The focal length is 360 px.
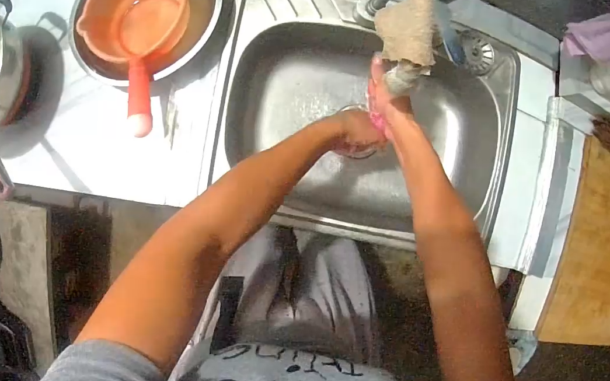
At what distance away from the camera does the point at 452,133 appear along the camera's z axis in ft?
2.303

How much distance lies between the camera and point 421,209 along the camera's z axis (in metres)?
0.408

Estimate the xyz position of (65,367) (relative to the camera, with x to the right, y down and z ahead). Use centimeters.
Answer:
(-14.3, 10.4, 16.1)

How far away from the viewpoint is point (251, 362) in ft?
0.784

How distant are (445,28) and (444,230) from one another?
30.9cm

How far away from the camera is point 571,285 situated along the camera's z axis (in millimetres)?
599

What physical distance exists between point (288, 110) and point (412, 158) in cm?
34.0

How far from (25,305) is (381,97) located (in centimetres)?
113.0

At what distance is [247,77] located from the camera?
60.9 centimetres

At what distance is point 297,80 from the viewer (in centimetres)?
71.5

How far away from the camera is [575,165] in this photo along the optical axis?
591 millimetres

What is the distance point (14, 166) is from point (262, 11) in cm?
58.1

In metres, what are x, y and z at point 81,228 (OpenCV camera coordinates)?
(-0.881, 0.131, 1.222)

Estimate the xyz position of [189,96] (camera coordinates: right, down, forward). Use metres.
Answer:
(-0.186, -0.160, 0.562)

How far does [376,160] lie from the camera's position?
0.736m

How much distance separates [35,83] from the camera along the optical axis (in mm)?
543
